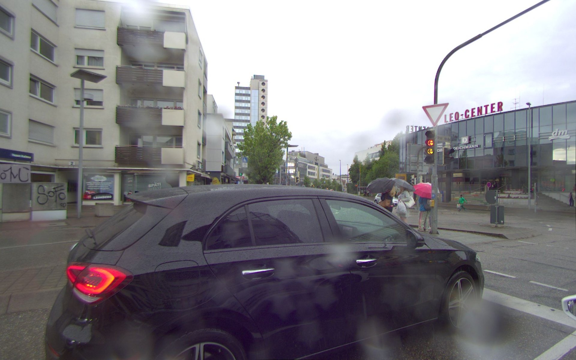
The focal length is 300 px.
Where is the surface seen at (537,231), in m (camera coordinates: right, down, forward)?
(9.32, 1.78, 11.13)

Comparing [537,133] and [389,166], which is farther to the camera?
[389,166]

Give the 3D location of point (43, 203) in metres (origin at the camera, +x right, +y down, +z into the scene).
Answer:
(-10.04, 0.83, 12.03)

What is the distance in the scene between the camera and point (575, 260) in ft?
20.9

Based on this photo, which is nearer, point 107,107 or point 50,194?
point 50,194

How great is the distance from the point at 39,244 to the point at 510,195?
46338mm

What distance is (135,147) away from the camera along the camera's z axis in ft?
77.6

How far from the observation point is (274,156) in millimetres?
34680

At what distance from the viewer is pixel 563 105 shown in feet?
111

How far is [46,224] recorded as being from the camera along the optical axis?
39.7ft

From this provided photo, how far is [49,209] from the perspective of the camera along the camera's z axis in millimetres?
12203

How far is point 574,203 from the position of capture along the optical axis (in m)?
36.8

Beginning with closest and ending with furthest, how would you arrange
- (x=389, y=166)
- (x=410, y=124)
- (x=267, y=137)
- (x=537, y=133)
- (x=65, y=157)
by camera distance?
1. (x=410, y=124)
2. (x=65, y=157)
3. (x=267, y=137)
4. (x=537, y=133)
5. (x=389, y=166)

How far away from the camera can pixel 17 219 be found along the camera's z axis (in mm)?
11415

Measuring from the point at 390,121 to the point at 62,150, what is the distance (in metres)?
22.4

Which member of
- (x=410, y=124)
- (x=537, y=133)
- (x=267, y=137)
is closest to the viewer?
(x=410, y=124)

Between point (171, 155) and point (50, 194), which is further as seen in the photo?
point (171, 155)

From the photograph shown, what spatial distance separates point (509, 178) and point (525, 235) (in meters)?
37.8

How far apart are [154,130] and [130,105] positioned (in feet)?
8.43

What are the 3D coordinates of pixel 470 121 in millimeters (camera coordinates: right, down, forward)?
(5770, -1860, 9444)

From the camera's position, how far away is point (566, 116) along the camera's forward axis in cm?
3373

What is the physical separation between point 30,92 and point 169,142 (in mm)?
8803

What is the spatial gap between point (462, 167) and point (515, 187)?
24.7ft
